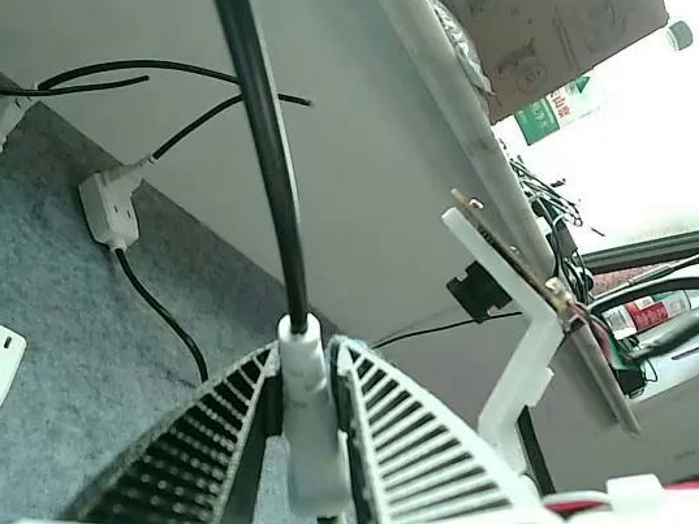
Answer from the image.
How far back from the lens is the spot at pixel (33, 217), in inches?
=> 15.3 inches
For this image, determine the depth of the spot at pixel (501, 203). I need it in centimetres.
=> 58.2 centimetres
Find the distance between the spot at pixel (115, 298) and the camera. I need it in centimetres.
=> 41.6 centimetres
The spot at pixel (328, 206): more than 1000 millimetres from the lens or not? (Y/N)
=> N
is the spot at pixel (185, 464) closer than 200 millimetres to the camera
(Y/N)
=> Y
